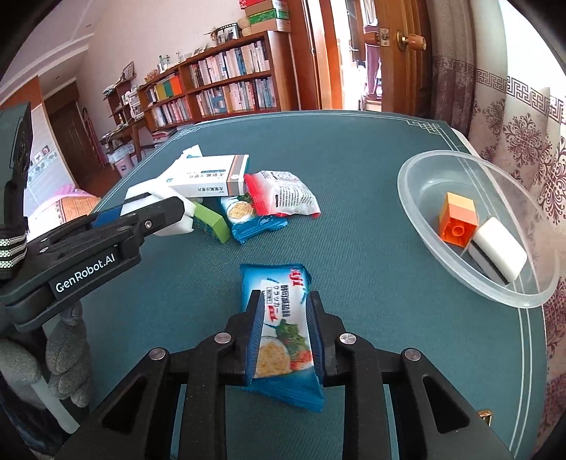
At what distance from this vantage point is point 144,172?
421 mm

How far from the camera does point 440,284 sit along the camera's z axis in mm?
144

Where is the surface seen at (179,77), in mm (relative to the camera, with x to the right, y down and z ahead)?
(-865, -1339, 1267)

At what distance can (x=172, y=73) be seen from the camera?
1257 millimetres

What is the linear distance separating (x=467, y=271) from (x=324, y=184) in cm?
18.9

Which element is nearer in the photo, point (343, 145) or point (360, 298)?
point (360, 298)

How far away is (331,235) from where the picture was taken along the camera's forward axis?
200mm

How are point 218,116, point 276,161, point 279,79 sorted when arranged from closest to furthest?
point 276,161
point 279,79
point 218,116

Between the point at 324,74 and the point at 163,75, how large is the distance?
1346 millimetres

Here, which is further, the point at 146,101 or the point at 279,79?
the point at 146,101

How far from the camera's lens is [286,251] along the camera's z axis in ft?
0.649

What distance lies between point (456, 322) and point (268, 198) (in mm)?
194

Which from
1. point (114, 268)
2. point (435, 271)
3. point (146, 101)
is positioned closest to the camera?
point (114, 268)

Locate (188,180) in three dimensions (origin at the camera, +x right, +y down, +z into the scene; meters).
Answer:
(-0.105, -0.064, 0.216)

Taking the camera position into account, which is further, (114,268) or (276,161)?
(276,161)

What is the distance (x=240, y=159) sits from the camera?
246mm

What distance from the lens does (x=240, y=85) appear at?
115.9 cm

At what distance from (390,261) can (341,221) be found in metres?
0.064

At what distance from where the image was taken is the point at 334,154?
30.4 cm

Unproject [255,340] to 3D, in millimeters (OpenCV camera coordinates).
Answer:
(-12, 43, 86)

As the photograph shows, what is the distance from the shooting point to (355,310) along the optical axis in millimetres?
148

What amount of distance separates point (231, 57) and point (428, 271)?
1.560 meters

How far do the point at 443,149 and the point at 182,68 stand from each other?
1.769m
